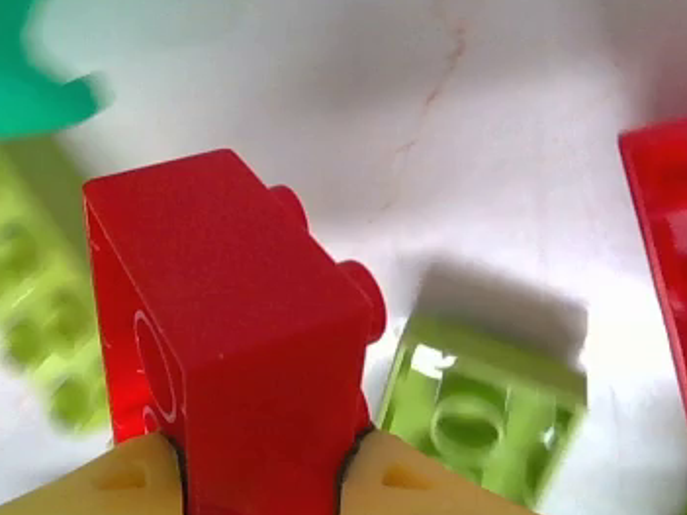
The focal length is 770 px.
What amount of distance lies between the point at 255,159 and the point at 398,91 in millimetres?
30

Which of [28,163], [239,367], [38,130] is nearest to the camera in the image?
[239,367]

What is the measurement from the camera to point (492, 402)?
0.14 metres

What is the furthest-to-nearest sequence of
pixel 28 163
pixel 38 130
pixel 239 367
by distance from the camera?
pixel 28 163 > pixel 38 130 > pixel 239 367

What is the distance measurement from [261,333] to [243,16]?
7.6cm

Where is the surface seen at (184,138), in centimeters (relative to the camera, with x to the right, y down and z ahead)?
(-3.0, -2.3, 14.3)

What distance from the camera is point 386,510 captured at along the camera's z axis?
0.249 feet

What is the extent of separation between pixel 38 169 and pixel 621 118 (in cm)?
10.4

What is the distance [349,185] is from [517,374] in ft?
0.14

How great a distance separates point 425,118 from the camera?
0.13 meters

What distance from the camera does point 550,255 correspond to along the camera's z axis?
0.14 meters

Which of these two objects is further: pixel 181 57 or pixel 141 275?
pixel 181 57

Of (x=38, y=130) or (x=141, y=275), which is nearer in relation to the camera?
(x=141, y=275)

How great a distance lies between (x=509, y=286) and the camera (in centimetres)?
14.0

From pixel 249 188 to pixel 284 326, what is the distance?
23 millimetres

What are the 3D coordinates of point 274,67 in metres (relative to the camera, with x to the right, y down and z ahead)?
(-0.012, -0.033, 0.132)

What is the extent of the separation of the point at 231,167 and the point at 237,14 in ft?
0.16

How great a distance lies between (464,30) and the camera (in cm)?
12.1

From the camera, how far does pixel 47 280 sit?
0.14 metres

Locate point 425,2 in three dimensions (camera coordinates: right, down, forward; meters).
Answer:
(0.013, -0.040, 0.120)

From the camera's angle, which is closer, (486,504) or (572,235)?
(486,504)

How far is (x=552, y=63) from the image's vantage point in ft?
0.39

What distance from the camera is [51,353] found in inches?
6.05
